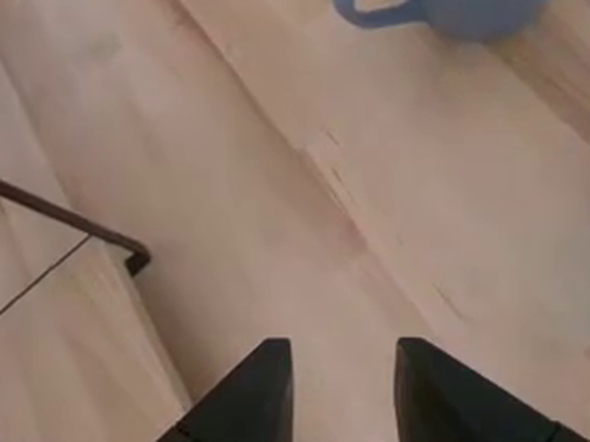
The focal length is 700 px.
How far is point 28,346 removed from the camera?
37.6cm

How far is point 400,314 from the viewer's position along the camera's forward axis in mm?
340

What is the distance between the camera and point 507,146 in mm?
347

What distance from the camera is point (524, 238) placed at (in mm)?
329

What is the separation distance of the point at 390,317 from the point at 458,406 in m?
0.264

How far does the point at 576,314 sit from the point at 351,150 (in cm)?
14.4

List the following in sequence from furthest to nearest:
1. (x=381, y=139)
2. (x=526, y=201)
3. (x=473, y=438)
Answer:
(x=381, y=139)
(x=526, y=201)
(x=473, y=438)

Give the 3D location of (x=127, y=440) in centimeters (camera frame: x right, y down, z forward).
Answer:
(-8.1, 10.6, 33.1)

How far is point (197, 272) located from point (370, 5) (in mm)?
184

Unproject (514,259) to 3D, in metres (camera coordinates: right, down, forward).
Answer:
(0.103, 0.018, 0.327)

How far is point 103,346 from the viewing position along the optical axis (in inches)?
13.96

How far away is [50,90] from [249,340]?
0.256m

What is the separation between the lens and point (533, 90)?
13.85 inches

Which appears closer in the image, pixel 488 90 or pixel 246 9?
pixel 488 90

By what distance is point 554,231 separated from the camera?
324 millimetres

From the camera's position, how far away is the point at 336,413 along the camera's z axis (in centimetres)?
33.7

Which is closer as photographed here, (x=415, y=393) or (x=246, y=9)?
(x=415, y=393)

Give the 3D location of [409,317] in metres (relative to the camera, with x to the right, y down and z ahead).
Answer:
(0.056, 0.047, 0.338)

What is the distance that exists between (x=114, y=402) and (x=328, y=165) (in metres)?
0.167

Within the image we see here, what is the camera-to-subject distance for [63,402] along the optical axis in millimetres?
355

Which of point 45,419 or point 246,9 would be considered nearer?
point 45,419

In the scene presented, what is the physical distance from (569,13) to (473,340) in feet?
0.572

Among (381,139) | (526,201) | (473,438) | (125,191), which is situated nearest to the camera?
(473,438)
